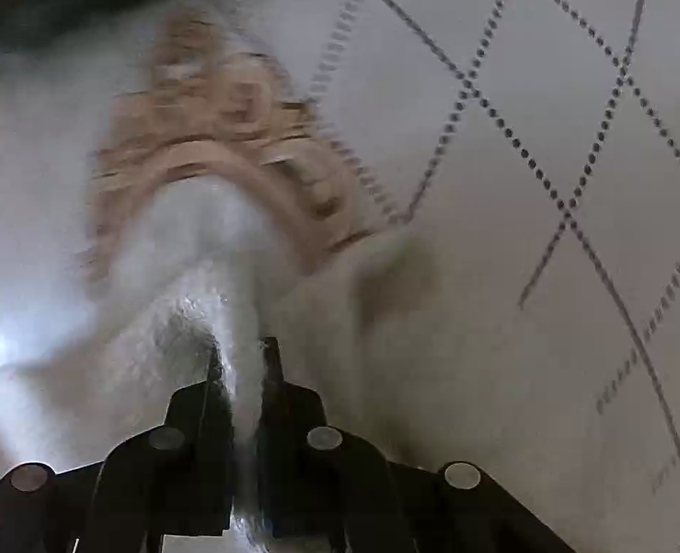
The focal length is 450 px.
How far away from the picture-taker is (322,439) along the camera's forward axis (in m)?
0.08

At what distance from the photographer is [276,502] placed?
0.07 m

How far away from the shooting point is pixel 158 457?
0.07 meters

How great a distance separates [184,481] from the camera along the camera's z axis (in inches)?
2.82

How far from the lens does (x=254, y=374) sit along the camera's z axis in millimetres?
100

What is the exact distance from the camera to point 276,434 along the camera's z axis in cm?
8.5

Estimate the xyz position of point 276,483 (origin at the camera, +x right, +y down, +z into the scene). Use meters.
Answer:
(-0.010, 0.038, 0.074)

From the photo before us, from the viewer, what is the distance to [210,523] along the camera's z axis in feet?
0.21

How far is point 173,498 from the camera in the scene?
0.07 metres

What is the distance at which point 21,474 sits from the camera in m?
0.06
